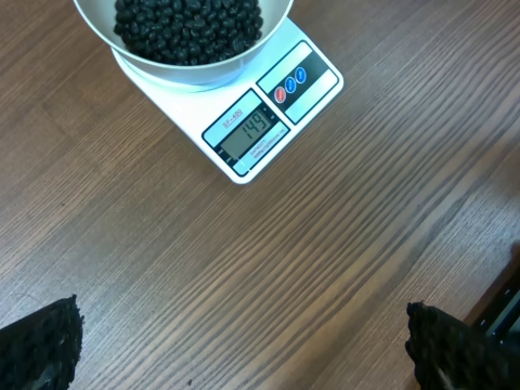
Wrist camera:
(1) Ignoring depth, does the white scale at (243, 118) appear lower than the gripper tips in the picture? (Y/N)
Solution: N.
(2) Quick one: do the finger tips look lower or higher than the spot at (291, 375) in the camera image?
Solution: Higher.
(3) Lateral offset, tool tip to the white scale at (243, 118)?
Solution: 0.9 cm left.
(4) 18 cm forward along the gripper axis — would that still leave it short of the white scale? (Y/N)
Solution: Y.
